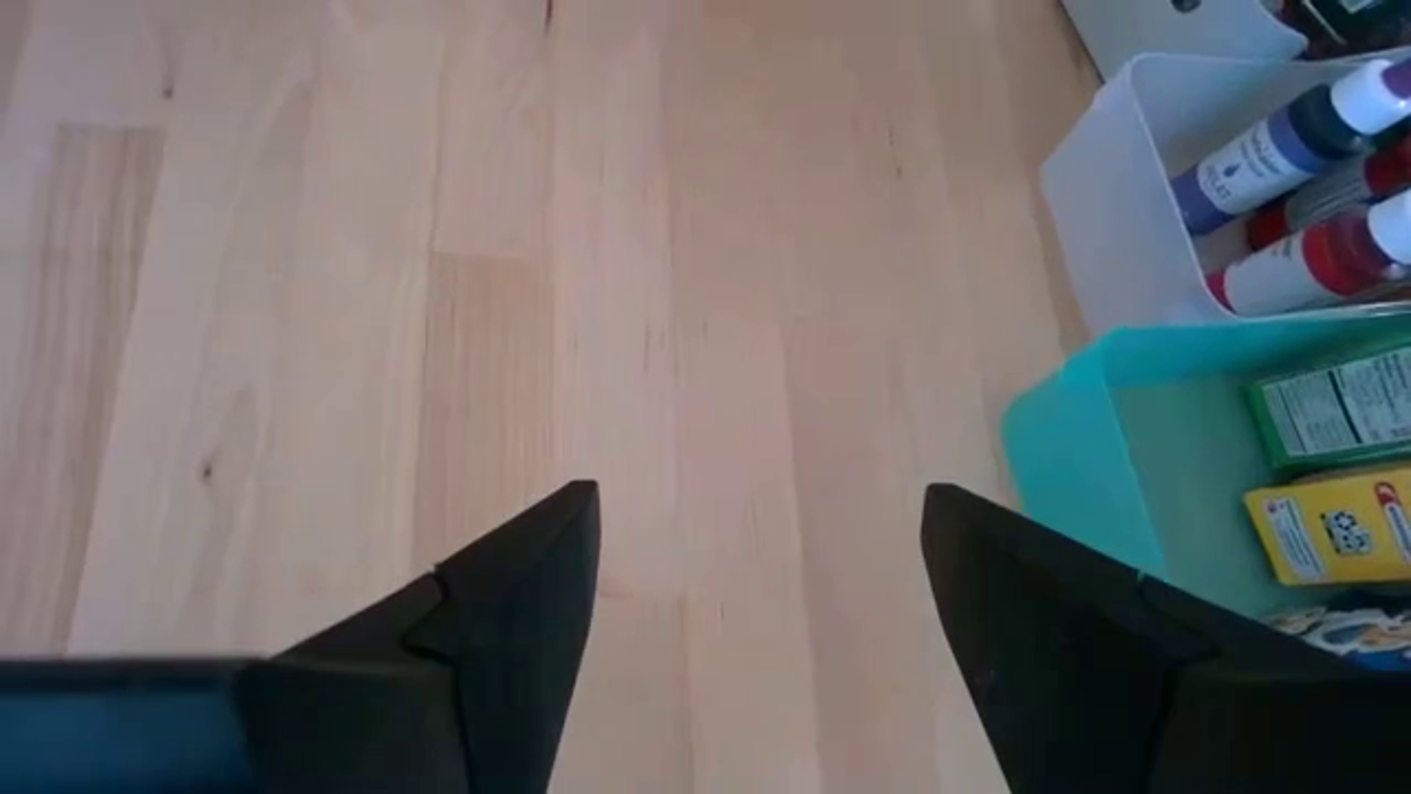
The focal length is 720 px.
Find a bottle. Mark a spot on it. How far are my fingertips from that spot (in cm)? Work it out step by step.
Where the fingertips would meet: pixel (771, 514), depth ≈ 10.9 cm
Bottle: pixel (1315, 131), depth ≈ 31.2 cm
Forward = object depth − fingertip depth = 31.2 − 10.9 = 20.3 cm
Right of the fingertips ≈ 25.9 cm
Down from the fingertips ≈ -13.3 cm
Straight-line distance = √(forward² + right² + down²) = √(20.3² + 25.9² + (-13.3)²) = 35.5 cm
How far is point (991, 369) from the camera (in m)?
0.324
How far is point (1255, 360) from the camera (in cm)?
33.2
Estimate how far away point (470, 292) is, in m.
0.273
